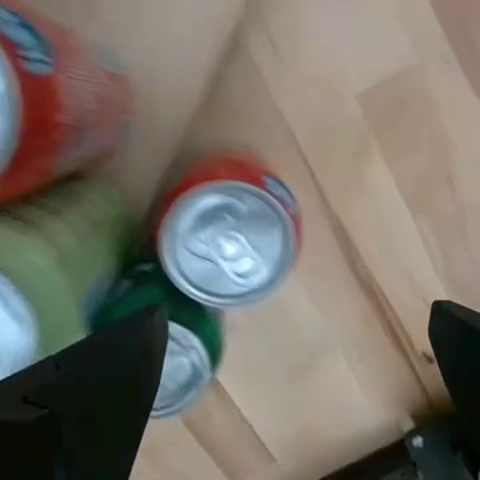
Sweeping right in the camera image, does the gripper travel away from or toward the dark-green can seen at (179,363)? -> away from
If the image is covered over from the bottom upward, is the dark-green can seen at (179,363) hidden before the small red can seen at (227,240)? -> yes
